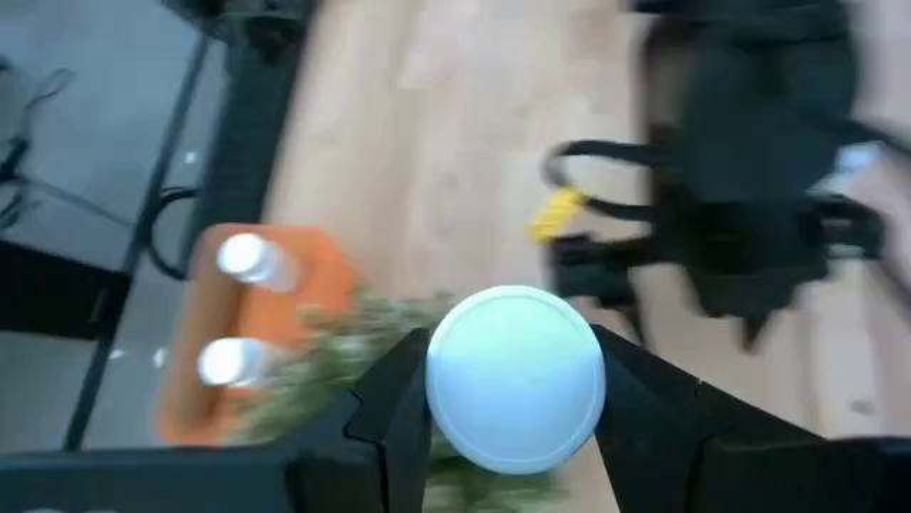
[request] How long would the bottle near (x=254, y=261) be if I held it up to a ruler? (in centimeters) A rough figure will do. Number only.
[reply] 7
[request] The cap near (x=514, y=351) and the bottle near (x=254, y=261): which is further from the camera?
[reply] bottle
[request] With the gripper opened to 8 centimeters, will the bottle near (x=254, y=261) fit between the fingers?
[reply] Yes
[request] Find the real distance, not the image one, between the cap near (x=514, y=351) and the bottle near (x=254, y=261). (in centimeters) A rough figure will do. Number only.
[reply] 35
